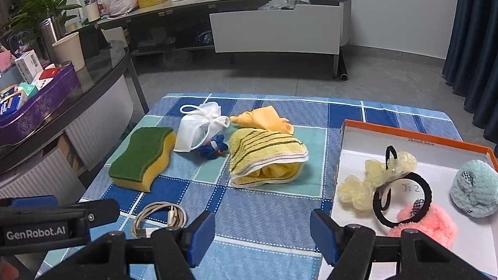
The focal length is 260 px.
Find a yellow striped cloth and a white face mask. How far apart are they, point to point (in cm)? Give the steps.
Yellow striped cloth: pixel (262, 155), depth ≈ 27.6 cm
White face mask: pixel (203, 122), depth ≈ 33.7 cm
Gap across the image ≈ 8.8 cm
Depth gap = 33.7 − 27.6 = 6.1 cm
Total distance = √(gap across the image² + depth gap²) = √(8.8² + 6.1²) = 10.7 cm
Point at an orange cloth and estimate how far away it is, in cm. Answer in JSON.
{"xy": [266, 117], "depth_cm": 36.9}
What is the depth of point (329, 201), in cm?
28.5
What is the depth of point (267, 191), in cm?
30.3
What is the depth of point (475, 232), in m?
0.220
